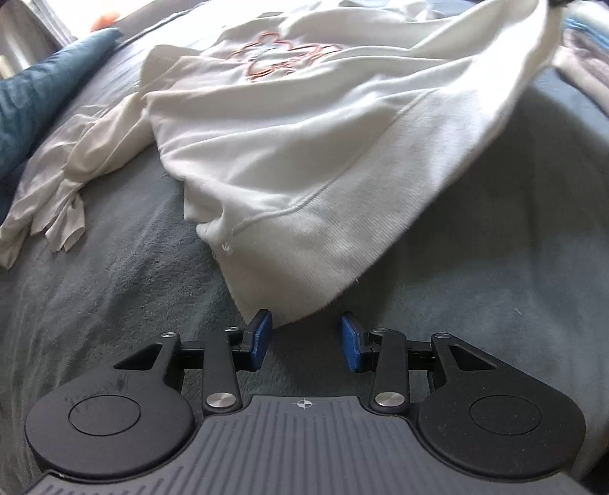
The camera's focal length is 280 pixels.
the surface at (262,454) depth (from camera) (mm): 43
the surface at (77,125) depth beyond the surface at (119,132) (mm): 77
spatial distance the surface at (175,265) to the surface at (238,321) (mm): 70
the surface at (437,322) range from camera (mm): 145
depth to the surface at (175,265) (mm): 198
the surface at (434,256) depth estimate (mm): 162
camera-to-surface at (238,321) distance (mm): 171
